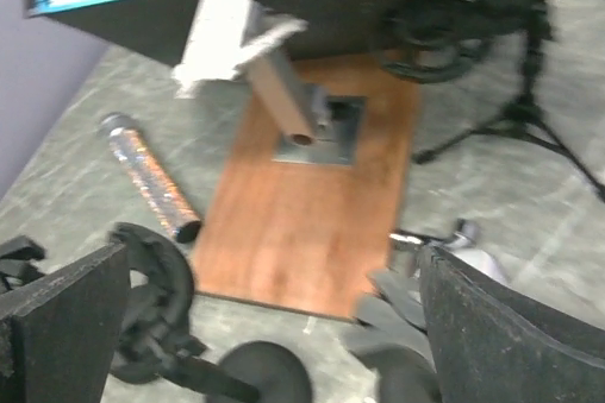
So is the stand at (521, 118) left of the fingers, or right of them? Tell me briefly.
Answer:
From what I can see, right.
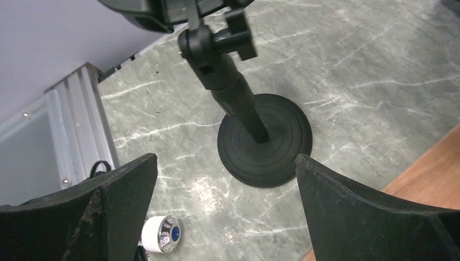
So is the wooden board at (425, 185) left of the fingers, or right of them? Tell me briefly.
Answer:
From what I can see, right.
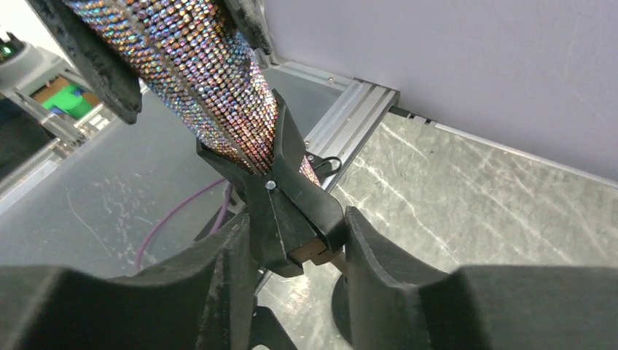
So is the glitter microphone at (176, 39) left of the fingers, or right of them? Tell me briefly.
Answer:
From what I can see, left.
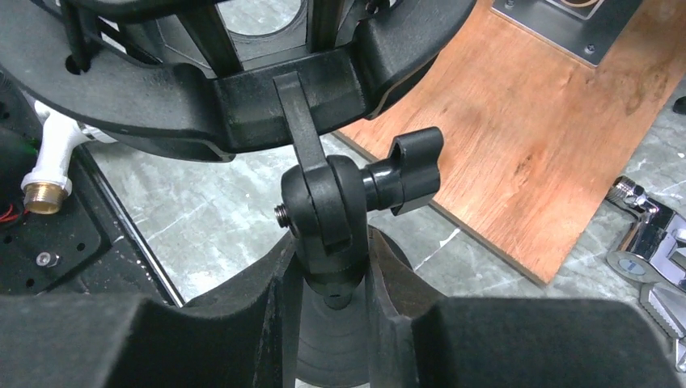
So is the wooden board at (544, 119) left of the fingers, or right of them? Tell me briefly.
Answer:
From what I can see, right.
